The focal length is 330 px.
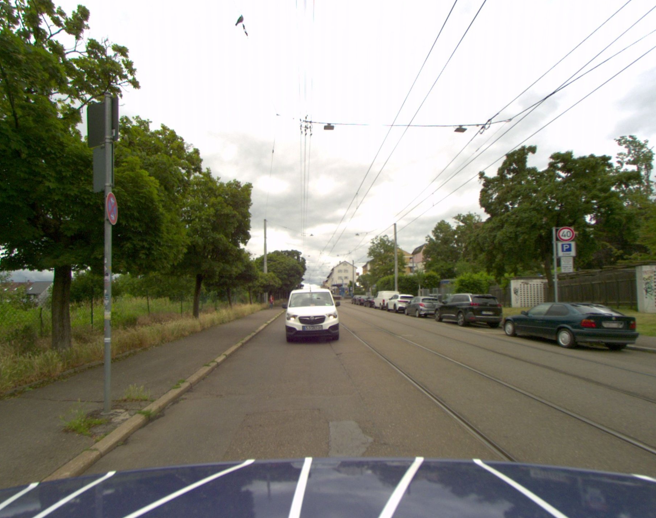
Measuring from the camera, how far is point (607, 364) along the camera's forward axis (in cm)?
910

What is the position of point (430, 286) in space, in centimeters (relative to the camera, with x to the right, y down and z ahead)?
(1240, 347, 4097)

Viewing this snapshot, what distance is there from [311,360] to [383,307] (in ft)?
81.8

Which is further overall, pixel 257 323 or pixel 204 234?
pixel 257 323

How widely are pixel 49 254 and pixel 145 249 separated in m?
1.72

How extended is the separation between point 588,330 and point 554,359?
4.39ft

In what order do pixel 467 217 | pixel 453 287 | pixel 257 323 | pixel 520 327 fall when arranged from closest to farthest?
pixel 520 327
pixel 257 323
pixel 453 287
pixel 467 217

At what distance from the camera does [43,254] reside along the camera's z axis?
6.90m

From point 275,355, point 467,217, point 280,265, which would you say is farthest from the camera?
point 467,217

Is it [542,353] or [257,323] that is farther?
[257,323]

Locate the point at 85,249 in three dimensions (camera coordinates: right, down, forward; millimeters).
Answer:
(-5281, -212, 6875)

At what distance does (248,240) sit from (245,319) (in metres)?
8.02

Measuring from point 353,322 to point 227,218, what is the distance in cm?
1199

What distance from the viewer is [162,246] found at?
688 centimetres

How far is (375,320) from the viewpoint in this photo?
22.4m

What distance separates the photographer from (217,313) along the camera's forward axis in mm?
17233

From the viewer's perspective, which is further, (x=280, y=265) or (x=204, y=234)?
(x=280, y=265)

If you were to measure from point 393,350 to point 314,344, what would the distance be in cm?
256

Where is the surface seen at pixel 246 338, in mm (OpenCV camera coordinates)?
(-3157, 3062, 12178)

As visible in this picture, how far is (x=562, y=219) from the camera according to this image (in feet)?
55.2

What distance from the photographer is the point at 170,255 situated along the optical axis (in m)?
6.93

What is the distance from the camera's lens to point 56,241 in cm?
622

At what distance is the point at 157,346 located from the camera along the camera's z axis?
9.16 meters
